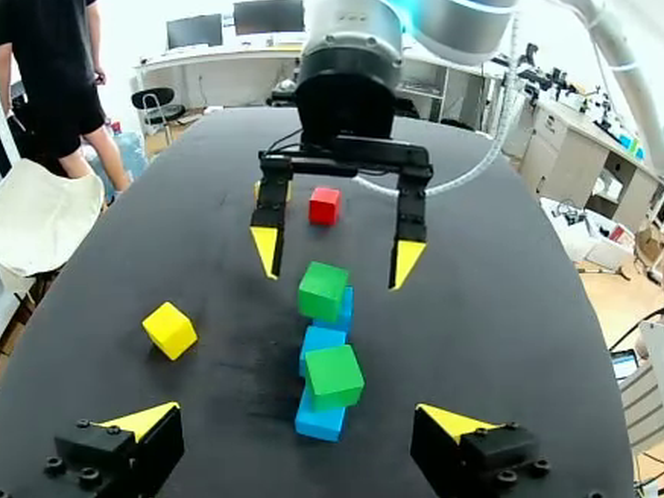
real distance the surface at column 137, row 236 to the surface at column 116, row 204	111 millimeters
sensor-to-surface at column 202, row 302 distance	282 millimeters
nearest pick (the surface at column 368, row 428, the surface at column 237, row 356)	the surface at column 368, row 428
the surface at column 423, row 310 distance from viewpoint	295 millimeters
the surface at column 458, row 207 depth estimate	437 millimeters
